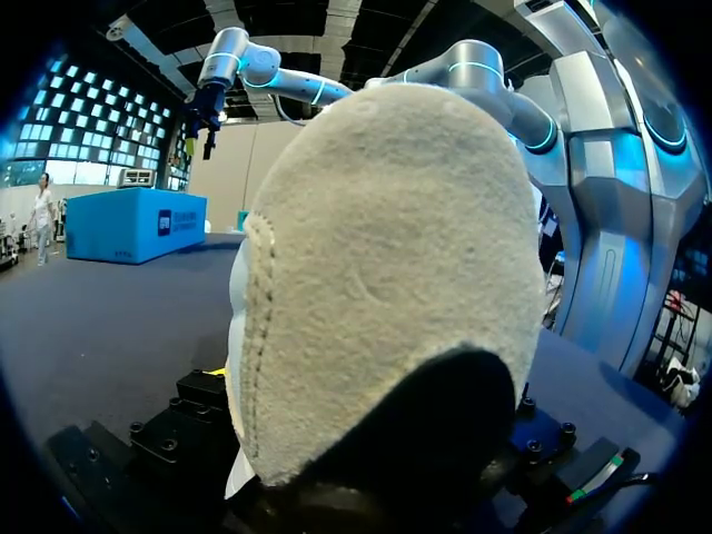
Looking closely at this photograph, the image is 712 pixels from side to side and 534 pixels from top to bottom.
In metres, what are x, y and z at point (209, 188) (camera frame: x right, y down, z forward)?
(-1.627, -0.946, 2.171)

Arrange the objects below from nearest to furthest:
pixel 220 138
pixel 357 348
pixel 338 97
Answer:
pixel 357 348 → pixel 338 97 → pixel 220 138

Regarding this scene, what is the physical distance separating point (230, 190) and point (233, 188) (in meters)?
0.036

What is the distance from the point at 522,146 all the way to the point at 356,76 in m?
5.228

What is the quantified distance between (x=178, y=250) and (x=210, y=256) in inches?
4.48

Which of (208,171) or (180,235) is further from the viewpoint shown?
(208,171)

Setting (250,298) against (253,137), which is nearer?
(250,298)

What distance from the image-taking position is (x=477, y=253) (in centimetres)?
4.0

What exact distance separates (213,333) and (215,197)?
103.75 inches

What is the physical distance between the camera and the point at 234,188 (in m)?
2.185

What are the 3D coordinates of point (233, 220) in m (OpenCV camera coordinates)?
(-1.299, -0.554, 2.250)

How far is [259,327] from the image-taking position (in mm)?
41

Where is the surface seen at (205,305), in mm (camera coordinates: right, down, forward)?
(-158, 35, 212)

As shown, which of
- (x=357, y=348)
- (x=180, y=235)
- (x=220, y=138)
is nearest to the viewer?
(x=357, y=348)

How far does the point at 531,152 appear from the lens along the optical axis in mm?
436

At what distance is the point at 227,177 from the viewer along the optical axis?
7.077 feet

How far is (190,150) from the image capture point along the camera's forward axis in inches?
14.41

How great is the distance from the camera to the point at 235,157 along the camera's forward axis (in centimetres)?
211.4

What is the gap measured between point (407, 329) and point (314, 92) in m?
0.747

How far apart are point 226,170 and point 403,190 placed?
276.3cm

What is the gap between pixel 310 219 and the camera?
0.134ft

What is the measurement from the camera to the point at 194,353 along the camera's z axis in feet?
0.432

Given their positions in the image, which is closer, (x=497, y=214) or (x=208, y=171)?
(x=497, y=214)
